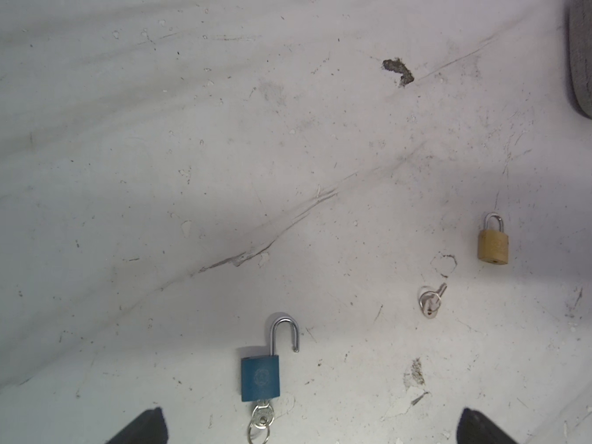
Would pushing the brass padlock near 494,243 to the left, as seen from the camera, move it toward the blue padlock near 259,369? yes
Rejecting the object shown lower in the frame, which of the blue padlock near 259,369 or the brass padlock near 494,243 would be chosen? the brass padlock
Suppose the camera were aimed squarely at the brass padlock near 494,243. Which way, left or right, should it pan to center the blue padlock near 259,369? left
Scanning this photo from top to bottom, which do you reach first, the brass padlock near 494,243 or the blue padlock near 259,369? the brass padlock
